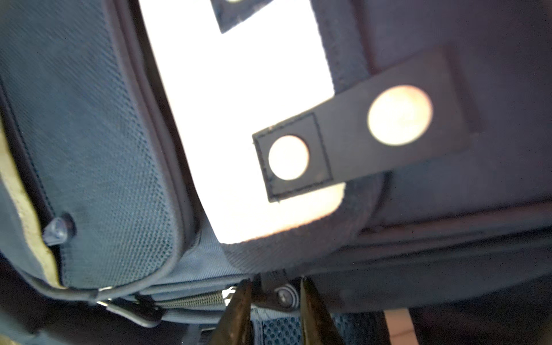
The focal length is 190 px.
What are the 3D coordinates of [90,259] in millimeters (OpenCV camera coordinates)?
(-98, 41, 102)

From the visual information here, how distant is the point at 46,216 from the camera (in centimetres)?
11.0

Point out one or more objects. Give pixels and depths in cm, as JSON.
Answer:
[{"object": "dark strap", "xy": [358, 128], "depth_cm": 5.8}, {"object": "zipper", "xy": [194, 298], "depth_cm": 10.7}]

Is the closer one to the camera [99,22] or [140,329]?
[99,22]

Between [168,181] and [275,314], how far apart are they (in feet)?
0.24

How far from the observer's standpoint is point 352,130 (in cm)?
5.9

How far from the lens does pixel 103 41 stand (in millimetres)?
76

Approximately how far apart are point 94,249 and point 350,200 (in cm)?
12.7

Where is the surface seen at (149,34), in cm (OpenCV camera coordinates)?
(-4.8, -5.2, 7.5)

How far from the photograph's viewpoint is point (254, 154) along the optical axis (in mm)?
70

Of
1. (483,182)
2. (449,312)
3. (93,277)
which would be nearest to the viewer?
(483,182)

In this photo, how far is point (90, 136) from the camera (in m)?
0.09

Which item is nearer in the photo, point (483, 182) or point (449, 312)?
point (483, 182)

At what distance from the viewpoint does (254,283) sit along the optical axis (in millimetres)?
93

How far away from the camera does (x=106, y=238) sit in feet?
0.32

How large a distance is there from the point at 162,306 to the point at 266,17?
0.14m

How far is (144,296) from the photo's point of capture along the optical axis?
0.11 meters

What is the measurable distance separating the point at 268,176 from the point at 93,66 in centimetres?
8.4
